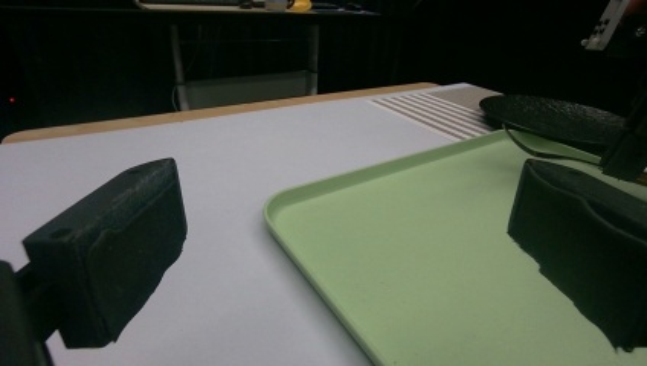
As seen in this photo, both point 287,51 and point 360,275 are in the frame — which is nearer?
point 360,275

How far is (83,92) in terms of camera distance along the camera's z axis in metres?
1.298

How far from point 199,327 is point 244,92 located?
5.185 feet

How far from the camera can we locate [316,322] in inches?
7.40

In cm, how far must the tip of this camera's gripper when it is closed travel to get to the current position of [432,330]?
12.2

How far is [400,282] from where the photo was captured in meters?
0.216

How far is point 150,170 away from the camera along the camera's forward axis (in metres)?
0.078

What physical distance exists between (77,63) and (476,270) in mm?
1548

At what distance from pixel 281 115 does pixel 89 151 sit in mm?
242

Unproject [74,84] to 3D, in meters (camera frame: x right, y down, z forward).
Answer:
(-0.961, -0.380, 1.263)

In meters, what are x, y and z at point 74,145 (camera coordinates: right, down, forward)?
(-0.278, -0.042, 0.366)

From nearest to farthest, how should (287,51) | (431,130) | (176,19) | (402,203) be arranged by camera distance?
(402,203)
(431,130)
(176,19)
(287,51)

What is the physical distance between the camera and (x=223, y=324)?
18.4 centimetres

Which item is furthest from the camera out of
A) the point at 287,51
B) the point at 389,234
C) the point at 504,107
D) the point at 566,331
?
the point at 287,51

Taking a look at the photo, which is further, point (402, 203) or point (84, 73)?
point (84, 73)

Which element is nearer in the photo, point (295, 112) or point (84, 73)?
point (295, 112)

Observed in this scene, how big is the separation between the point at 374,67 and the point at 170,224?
164.0cm

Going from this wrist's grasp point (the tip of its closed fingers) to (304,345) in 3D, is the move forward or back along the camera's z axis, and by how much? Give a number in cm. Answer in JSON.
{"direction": "forward", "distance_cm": 6.4}

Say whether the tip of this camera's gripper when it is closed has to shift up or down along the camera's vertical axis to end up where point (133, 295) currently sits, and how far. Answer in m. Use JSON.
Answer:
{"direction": "down", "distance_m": 0.021}

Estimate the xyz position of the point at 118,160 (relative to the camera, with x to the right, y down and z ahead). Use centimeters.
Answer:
(-21.3, -2.3, 34.0)

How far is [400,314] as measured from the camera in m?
0.194

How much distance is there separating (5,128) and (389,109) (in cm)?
135.3

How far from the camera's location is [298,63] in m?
1.594

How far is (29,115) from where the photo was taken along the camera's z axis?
46.48 inches

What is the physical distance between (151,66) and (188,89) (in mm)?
187

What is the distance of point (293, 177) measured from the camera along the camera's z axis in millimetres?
329

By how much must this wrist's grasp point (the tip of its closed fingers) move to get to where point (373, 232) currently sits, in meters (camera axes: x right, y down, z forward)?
(0.029, 0.036, 0.147)
